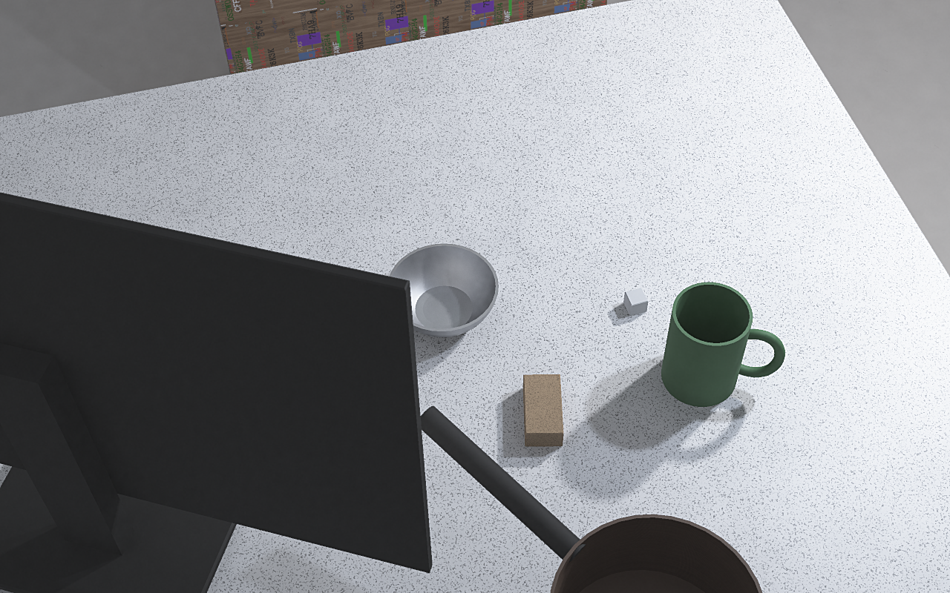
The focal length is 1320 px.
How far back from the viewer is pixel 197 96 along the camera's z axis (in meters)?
1.52

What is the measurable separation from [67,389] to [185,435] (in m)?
0.09

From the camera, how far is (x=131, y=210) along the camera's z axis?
141.2 cm

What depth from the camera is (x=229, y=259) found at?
0.80m

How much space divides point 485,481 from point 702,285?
0.952ft

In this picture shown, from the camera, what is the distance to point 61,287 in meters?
0.88

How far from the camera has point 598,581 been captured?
113.9 cm

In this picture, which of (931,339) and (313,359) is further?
(931,339)

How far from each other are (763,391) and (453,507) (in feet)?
1.05

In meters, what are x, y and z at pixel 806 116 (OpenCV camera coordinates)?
(0.374, -0.203, 1.488)

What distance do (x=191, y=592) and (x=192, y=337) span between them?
0.34 meters

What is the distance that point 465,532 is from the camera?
117.4 cm

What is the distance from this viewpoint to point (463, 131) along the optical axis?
1.48 metres

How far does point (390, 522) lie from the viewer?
1.02 metres

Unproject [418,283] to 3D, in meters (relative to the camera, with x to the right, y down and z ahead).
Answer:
(-0.057, -0.013, 1.332)

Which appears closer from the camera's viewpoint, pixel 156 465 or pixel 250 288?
pixel 250 288

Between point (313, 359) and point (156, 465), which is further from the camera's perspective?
point (156, 465)
